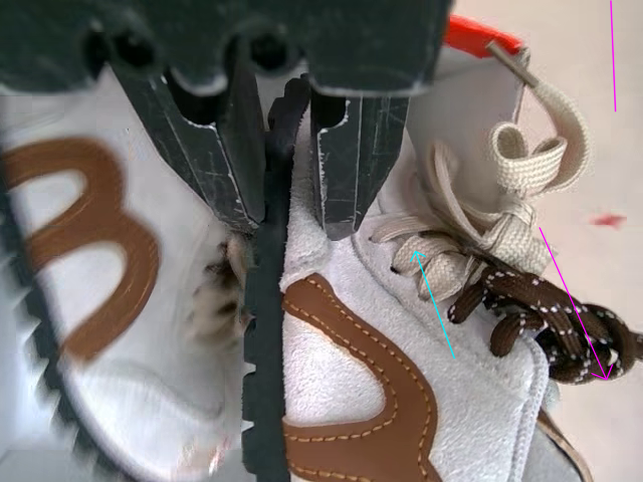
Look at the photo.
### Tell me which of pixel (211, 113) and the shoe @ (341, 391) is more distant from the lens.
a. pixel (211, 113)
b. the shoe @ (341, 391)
b. the shoe @ (341, 391)

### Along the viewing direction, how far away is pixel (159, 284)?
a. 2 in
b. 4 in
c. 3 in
b. 4 in

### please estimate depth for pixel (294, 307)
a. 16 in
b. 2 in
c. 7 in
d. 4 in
d. 4 in

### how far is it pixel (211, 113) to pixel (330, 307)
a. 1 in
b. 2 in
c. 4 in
b. 2 in

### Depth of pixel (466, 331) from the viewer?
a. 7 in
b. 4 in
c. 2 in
b. 4 in

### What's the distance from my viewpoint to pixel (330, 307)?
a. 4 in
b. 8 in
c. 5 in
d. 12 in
a. 4 in

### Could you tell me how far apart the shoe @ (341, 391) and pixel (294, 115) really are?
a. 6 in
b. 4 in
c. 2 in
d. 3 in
d. 3 in

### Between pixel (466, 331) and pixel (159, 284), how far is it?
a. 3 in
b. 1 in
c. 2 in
a. 3 in

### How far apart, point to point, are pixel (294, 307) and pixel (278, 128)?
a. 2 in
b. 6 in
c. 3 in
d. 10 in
a. 2 in

